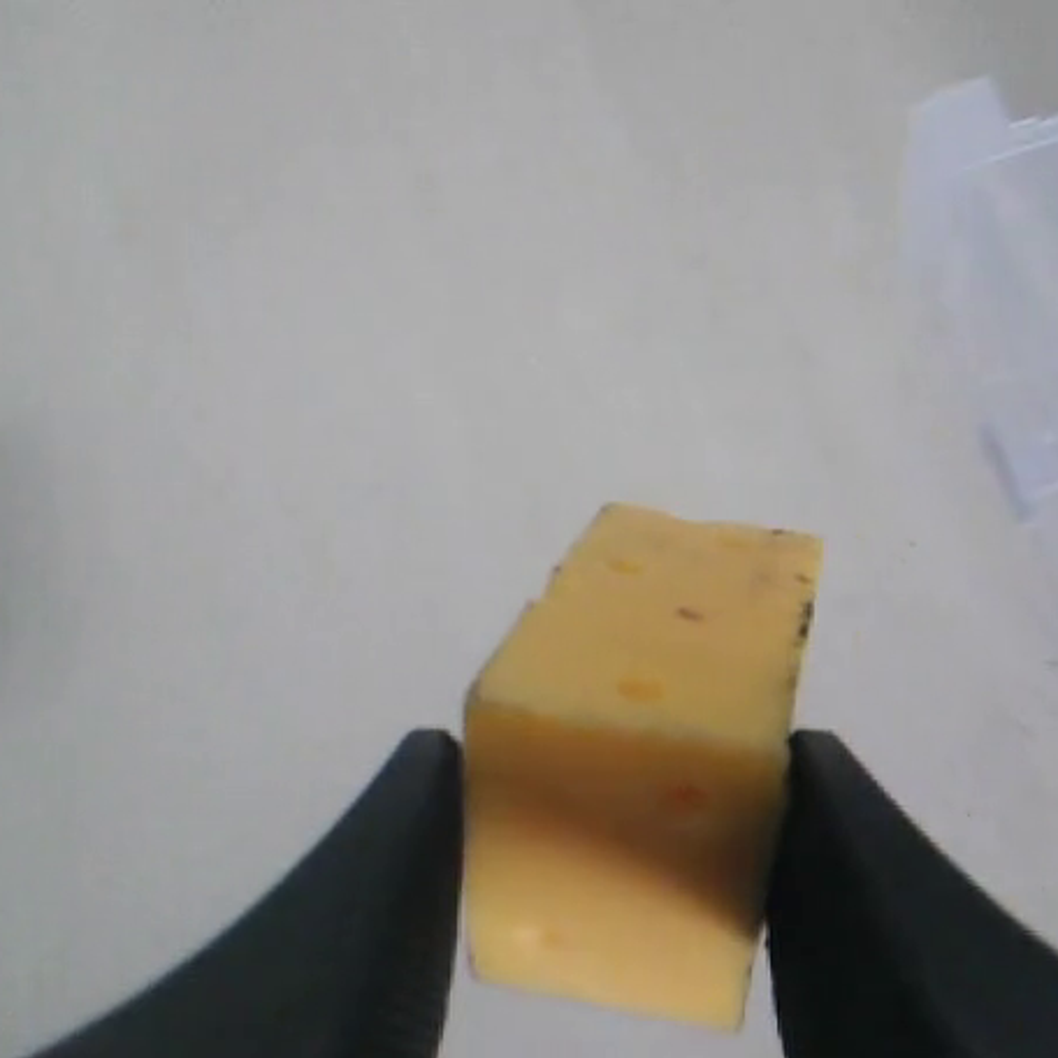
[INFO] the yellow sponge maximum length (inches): 2.4
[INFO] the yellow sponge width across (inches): 1.2
